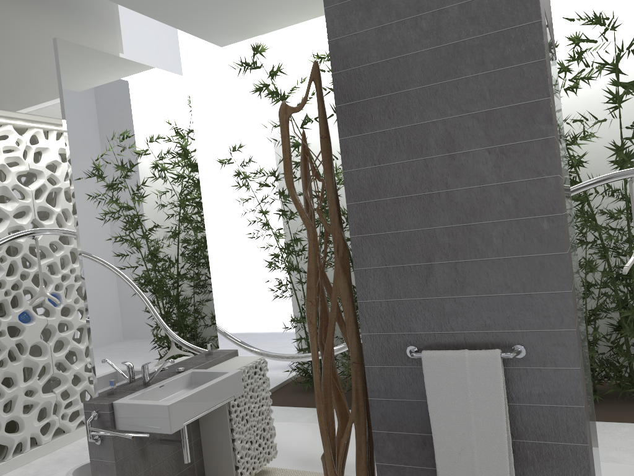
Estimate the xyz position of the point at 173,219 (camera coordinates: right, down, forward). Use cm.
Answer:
(-97, -13, 370)

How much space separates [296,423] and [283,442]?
0.43 meters

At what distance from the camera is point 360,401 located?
2.39 meters

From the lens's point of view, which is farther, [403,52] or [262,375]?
[262,375]

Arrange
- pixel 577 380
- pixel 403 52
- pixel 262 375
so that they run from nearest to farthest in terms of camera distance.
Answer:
pixel 577 380, pixel 403 52, pixel 262 375

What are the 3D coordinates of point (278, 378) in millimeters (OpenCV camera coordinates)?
(-490, 1776, 6955)

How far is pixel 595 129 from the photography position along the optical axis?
215 inches

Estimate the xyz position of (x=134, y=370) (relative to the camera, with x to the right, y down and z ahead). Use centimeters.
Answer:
(-109, 79, 326)

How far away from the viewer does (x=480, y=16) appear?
1.96 meters

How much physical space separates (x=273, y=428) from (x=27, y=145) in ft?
11.9

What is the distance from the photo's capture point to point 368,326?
2.23 m

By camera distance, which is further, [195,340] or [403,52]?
[195,340]

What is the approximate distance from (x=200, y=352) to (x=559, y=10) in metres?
4.81

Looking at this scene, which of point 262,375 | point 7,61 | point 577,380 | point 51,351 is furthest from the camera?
point 51,351

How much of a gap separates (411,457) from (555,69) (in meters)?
1.94

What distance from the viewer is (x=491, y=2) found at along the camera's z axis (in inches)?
76.6

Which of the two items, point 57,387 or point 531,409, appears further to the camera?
point 57,387

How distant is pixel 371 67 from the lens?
216cm

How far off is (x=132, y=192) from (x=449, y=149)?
2.12m

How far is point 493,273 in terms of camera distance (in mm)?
1997

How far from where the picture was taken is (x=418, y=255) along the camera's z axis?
6.95ft

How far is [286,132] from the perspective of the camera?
240cm

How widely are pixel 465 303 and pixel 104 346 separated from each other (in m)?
2.07
